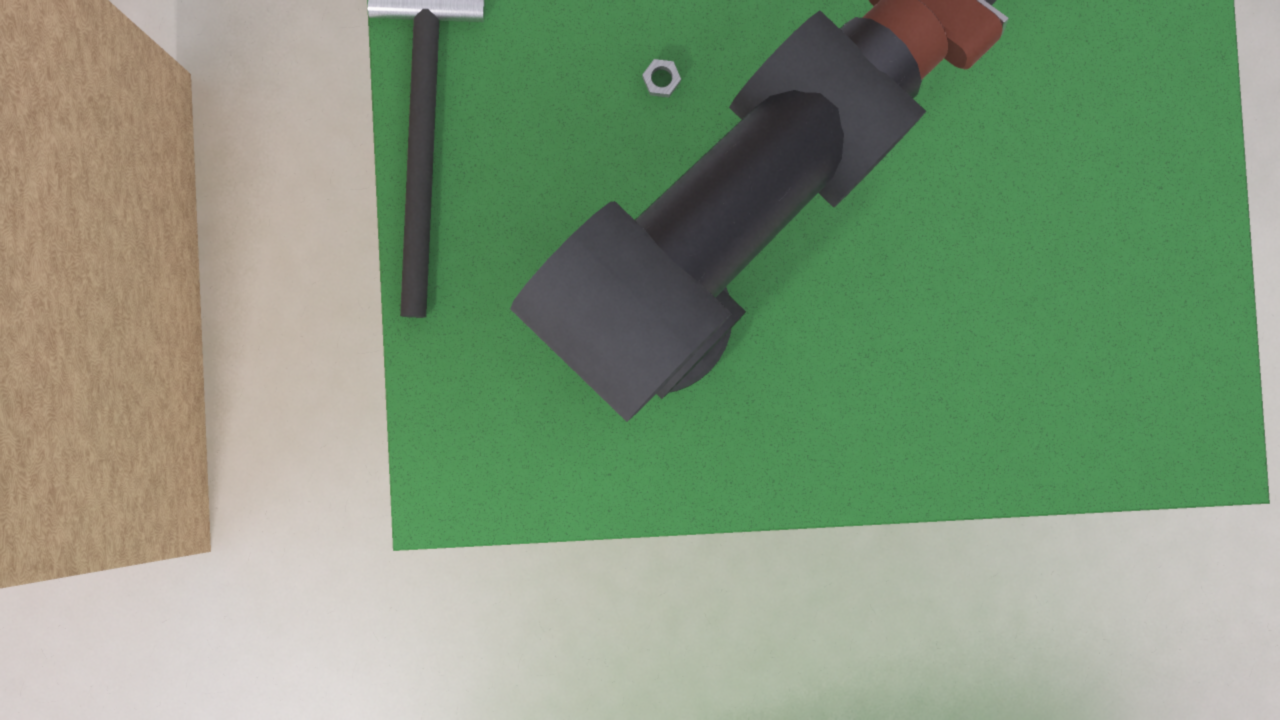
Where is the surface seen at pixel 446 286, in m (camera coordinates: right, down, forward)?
(-0.186, -0.071, 1.978)

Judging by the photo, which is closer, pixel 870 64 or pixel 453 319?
pixel 870 64

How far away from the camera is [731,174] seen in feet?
5.12

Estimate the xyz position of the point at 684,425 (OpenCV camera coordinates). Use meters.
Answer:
(0.043, 0.063, 1.970)

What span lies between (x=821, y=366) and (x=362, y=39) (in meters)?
1.04

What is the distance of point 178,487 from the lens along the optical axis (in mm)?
2536

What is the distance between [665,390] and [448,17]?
433mm

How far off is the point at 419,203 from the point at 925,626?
42.08 inches

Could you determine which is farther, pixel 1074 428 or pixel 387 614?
pixel 387 614

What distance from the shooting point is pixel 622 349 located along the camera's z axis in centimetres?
145.5

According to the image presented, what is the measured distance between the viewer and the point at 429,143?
196.4 centimetres

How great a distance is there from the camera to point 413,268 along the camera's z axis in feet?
6.41

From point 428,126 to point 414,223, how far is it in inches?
3.71

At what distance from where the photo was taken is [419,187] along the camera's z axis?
195.8 cm

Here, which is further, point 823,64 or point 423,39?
point 423,39

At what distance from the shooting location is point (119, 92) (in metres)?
2.35

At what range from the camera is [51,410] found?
200.4 cm
